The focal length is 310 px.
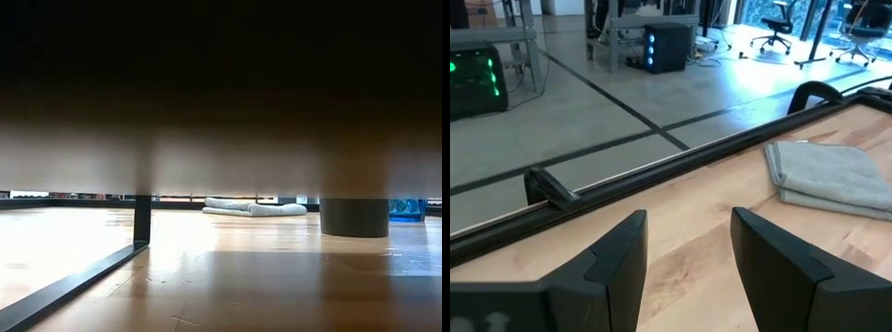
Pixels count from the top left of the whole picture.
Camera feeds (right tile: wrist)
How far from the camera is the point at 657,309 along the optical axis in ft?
0.813

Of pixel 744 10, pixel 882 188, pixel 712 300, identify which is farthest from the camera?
pixel 744 10

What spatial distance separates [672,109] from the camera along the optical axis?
2.579m

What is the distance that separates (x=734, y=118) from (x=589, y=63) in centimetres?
187.0

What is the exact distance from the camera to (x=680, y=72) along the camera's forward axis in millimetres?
3442

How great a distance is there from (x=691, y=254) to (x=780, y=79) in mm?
3574

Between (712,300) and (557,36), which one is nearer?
(712,300)

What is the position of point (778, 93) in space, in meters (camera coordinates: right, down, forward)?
(1.088, -0.733, 3.126)

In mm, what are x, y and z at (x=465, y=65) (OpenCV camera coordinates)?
(-1417, -697, 2044)

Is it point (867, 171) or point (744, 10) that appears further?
point (744, 10)

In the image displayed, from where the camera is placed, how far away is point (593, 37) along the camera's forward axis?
11.557 feet

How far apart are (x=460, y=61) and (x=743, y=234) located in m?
2.521

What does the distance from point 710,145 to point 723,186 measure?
88 millimetres

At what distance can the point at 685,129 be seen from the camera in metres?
2.284

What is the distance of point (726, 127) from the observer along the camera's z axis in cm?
238.3

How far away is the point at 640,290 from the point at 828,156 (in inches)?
17.47

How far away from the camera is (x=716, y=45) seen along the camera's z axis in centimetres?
426.4

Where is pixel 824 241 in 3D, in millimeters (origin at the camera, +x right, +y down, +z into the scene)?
(165, 81, 333)

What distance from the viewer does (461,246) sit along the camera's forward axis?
26.2 cm

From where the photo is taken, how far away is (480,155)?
1834 mm

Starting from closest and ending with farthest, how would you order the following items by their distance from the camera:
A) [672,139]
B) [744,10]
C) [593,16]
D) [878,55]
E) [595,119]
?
[672,139] → [595,119] → [593,16] → [878,55] → [744,10]

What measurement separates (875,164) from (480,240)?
543mm

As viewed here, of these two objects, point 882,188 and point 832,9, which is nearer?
point 882,188
